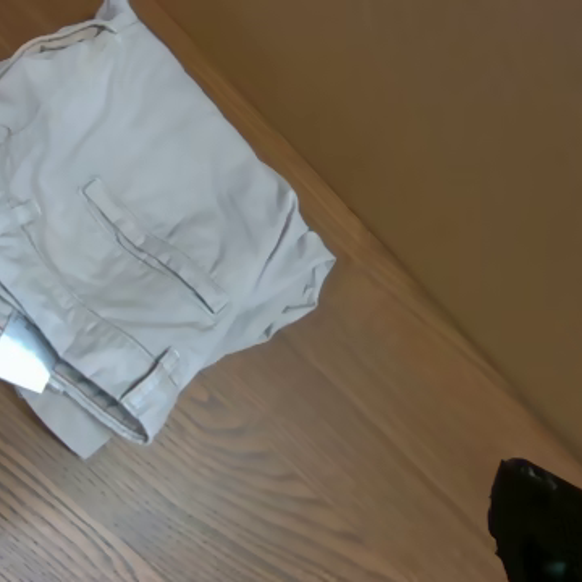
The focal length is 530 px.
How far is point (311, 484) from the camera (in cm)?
44.4
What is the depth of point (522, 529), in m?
0.085
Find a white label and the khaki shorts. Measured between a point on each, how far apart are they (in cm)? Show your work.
White label: at (20, 359), depth ≈ 32.2 cm
Khaki shorts: at (97, 243), depth ≈ 37.6 cm
Offset in the image plane ≈ 8.3 cm
Depth offset = 37.6 - 32.2 = 5.4 cm
Total distance = √(offset in the image plane² + depth offset²) = √(8.3² + 5.4²) = 9.9 cm
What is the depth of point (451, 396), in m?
0.552
